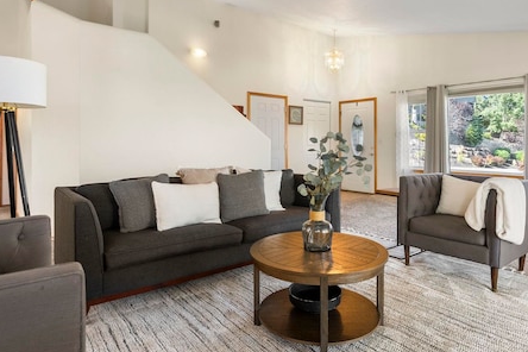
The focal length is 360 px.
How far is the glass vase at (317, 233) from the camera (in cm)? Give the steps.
Opposite edges: (317, 210), (317, 252)
Physical size ≈ 25.3 cm
Size in the image = 252 - 210 = 42 px
Distance from the camera = focal length * physical size / size in the image = 360 * 25.3 / 42 = 216.9 cm
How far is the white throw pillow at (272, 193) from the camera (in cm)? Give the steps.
Opposite edges: (272, 170), (274, 211)
Physical size ≈ 39.9 cm
Size in the image = sqrt((274 - 272)^2 + (211 - 170)^2) = 41 px
Distance from the camera = focal length * physical size / size in the image = 360 * 39.9 / 41 = 350.3 cm
